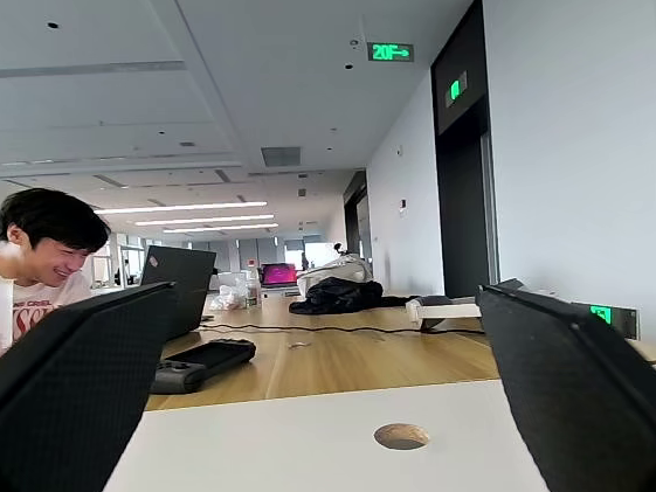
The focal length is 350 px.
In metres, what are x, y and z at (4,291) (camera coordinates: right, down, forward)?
(-0.499, 0.071, 0.551)

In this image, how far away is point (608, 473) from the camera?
0.048m

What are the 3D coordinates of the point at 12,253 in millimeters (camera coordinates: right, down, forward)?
(-745, 18, 853)

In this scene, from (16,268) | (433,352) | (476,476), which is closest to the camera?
(476,476)

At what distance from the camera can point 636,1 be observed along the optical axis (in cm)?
126.7

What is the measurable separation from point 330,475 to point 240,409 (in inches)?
7.02

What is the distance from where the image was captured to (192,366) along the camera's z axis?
498mm

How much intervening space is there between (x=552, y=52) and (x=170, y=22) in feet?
7.358

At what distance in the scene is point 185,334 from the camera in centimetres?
97.9

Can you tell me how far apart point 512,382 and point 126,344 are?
0.083 metres

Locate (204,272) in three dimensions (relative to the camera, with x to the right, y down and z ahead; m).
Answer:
(-0.346, 0.076, 0.994)

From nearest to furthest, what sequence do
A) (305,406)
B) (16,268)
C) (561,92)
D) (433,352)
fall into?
1. (305,406)
2. (433,352)
3. (16,268)
4. (561,92)

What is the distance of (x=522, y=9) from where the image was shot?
1.901 m

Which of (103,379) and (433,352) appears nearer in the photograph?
(103,379)

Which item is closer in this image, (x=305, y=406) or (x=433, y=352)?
(x=305, y=406)

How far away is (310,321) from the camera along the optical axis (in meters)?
1.001

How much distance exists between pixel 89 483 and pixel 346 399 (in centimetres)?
37.7

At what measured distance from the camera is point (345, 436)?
1.052 ft

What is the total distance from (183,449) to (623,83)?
70.00 inches

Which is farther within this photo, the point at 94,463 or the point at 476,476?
the point at 476,476

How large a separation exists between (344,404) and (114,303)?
36.9 cm

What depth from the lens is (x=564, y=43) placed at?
63.79 inches

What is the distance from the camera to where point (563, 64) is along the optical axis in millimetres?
1629
